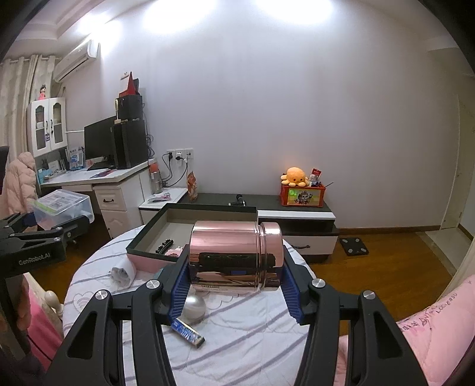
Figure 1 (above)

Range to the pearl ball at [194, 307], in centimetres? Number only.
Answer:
25.2
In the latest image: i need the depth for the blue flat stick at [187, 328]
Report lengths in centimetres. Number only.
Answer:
22.9
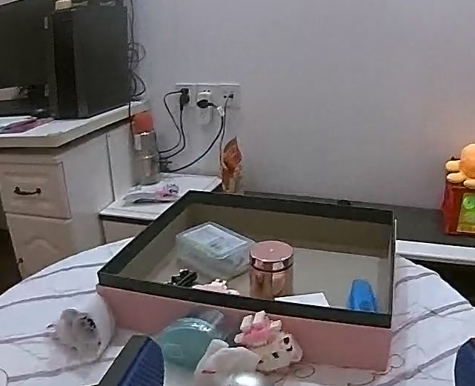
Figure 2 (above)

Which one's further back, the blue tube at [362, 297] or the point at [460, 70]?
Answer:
point at [460, 70]
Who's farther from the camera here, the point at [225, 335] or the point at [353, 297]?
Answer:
point at [353, 297]
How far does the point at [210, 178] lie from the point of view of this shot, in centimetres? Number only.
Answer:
167.2
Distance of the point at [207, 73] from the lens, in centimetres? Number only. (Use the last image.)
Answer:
159.1
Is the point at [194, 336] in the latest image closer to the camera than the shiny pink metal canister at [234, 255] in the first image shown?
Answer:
no
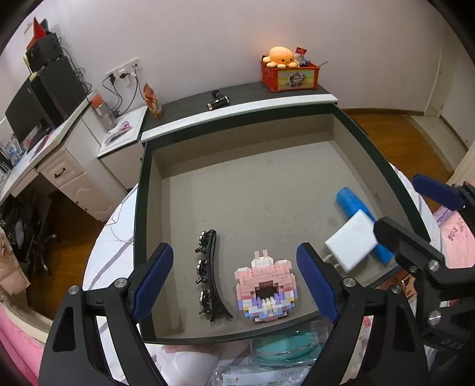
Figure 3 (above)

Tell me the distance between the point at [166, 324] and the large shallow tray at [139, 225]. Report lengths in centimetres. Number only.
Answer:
10.2
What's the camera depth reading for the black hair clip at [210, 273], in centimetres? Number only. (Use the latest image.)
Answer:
16.3
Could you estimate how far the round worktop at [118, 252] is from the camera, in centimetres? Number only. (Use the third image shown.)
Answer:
19.9
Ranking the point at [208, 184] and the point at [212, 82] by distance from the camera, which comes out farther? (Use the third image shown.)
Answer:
point at [212, 82]
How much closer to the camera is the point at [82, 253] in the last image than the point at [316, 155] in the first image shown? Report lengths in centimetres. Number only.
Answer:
38.1
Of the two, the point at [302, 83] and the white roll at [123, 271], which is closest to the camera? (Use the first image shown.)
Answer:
white roll at [123, 271]
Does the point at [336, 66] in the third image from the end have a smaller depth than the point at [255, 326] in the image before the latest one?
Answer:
no
